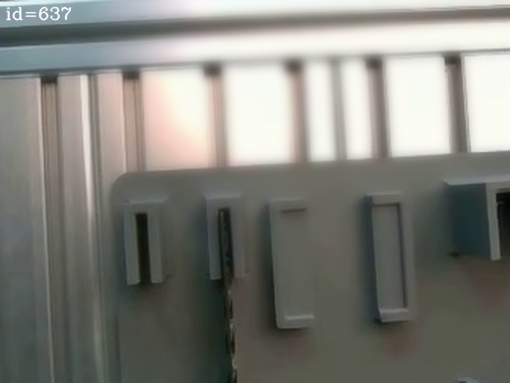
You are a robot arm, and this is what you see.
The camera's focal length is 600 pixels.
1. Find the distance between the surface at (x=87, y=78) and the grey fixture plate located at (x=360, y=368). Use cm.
Around 19.1 cm.
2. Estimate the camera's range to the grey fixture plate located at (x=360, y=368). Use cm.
Around 28.8 cm.
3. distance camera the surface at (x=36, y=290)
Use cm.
Around 28.4 cm.
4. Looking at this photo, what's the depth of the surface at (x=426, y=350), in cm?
Around 29.1 cm.
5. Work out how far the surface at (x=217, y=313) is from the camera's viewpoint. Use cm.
Around 28.5 cm.
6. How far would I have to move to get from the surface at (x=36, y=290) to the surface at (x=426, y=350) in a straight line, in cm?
Around 18.8 cm.
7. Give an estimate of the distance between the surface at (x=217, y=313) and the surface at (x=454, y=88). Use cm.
Around 16.1 cm.
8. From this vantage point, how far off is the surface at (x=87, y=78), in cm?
Around 28.9 cm.
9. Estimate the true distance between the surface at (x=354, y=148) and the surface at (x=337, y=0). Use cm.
Around 7.3 cm.
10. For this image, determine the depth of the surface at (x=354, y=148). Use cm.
Around 29.5 cm.
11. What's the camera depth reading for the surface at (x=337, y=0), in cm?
Around 29.6 cm.
